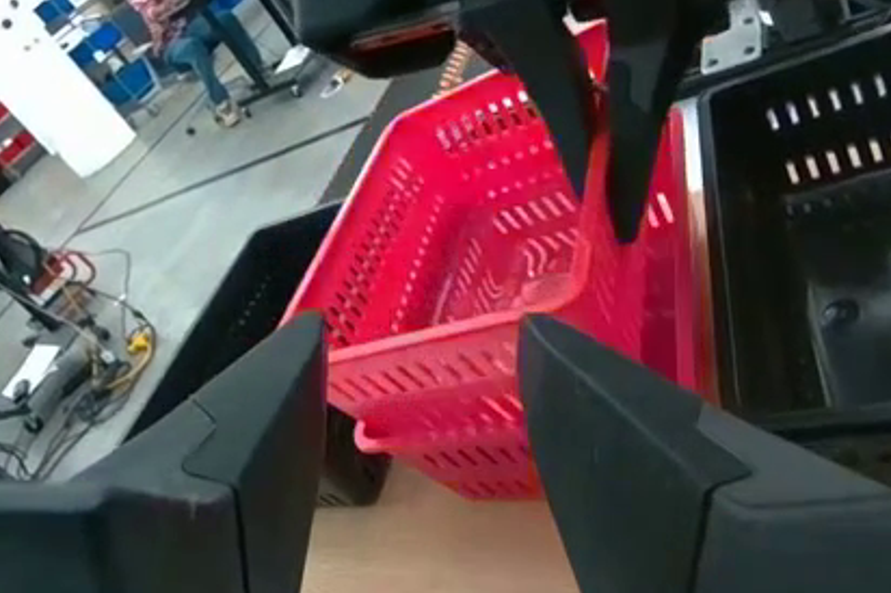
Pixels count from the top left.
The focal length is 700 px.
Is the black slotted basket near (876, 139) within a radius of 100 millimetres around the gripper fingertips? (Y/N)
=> N
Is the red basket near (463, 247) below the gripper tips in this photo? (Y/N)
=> N
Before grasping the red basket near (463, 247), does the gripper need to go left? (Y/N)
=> N
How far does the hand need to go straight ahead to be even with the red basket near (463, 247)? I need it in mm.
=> approximately 209 millimetres
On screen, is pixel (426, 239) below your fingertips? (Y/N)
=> N
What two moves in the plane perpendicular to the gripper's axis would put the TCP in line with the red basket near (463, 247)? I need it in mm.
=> right 37 millimetres / down 70 millimetres
